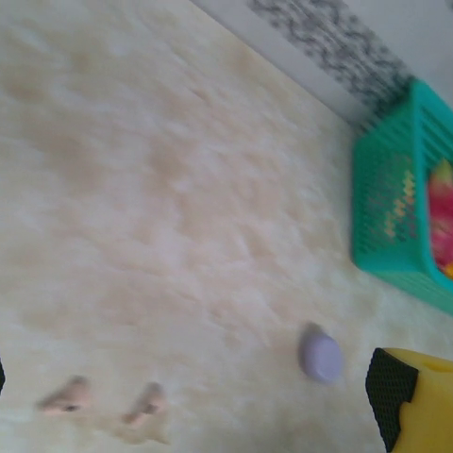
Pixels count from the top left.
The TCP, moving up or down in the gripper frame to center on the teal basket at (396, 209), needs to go 9.4 cm down.
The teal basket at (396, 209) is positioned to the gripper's right.
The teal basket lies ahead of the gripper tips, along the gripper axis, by 32.4 cm.
